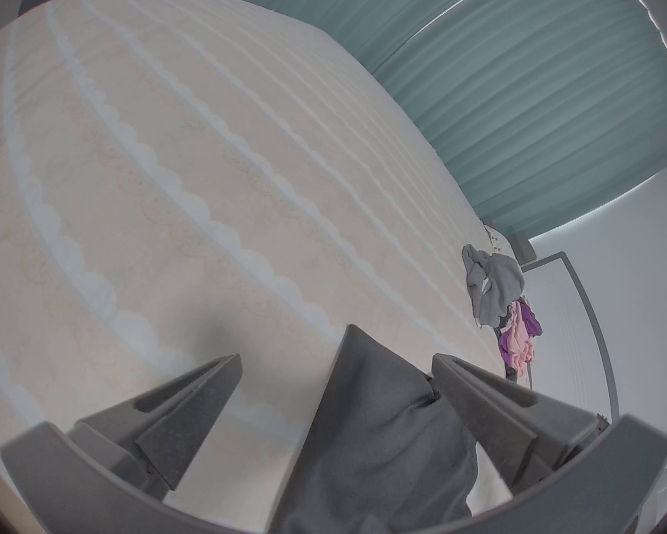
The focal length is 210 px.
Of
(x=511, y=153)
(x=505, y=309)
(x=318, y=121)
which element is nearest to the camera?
(x=318, y=121)

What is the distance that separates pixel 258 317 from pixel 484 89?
5.349 ft

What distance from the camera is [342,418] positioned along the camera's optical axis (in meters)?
0.12

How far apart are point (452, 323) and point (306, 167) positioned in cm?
31.1

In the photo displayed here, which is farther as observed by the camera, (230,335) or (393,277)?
(393,277)

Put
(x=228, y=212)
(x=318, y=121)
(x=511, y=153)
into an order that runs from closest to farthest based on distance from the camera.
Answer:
1. (x=228, y=212)
2. (x=318, y=121)
3. (x=511, y=153)

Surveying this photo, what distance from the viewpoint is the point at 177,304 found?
98 millimetres

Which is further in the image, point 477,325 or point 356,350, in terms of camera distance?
point 477,325

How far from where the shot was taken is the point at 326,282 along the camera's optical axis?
0.17 meters

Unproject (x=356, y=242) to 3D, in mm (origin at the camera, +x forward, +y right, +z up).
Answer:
(215, 23, 25)

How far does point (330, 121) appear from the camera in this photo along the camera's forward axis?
0.28 m

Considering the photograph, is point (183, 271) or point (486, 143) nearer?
point (183, 271)

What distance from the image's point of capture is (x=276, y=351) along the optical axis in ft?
0.41

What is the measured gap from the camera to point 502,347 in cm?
49.3

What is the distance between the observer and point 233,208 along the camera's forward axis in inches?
5.49

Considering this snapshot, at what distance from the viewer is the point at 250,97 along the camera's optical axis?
0.618ft

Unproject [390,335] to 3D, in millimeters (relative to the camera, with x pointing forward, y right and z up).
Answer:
(200, 56, -68)

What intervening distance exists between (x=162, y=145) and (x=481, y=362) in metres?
0.57

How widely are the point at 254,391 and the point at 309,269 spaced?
9.5 centimetres

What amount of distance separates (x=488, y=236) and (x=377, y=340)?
4.312 feet

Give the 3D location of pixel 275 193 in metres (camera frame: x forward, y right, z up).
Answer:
(0.169, -0.050, 0.063)

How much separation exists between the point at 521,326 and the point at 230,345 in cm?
72.3

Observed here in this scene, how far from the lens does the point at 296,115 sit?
231mm
